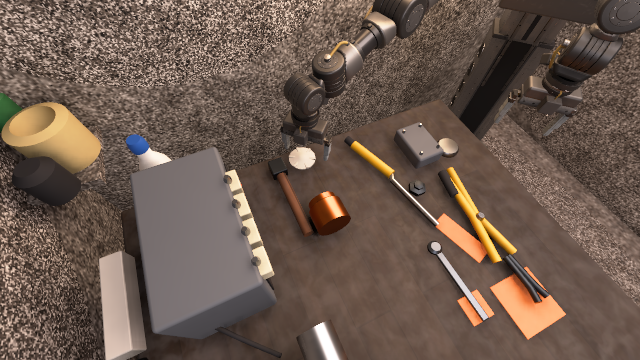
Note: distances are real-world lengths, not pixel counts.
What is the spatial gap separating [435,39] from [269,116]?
85.5 cm

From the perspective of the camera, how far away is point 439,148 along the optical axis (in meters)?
0.842

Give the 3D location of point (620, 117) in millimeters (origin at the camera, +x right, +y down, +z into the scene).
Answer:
(1579, -328, 1500)

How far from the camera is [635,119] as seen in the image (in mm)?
1448

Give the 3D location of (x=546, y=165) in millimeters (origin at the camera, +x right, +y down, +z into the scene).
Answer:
(1476, -94, 1861)

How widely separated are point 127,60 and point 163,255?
66.5 centimetres

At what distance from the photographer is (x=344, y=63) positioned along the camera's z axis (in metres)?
0.629

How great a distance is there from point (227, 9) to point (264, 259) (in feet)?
2.482

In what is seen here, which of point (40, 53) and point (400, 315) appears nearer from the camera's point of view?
point (400, 315)

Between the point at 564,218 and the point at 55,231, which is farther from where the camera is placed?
the point at 564,218

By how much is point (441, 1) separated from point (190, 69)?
102.4 cm

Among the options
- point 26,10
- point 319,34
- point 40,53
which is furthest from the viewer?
point 319,34

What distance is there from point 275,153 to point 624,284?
193.2 cm

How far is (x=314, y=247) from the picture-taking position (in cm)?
73.2

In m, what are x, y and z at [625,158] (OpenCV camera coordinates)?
(1.650, -0.116, 1.543)

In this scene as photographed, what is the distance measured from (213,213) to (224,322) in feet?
0.752

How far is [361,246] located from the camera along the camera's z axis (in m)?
0.735

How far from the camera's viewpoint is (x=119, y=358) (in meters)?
0.567

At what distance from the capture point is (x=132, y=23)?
2.544 ft

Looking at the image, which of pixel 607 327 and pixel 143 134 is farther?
pixel 143 134

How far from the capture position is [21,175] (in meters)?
0.713

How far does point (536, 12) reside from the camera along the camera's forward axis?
80.7cm

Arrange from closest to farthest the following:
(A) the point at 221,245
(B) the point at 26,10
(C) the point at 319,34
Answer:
(A) the point at 221,245 < (B) the point at 26,10 < (C) the point at 319,34
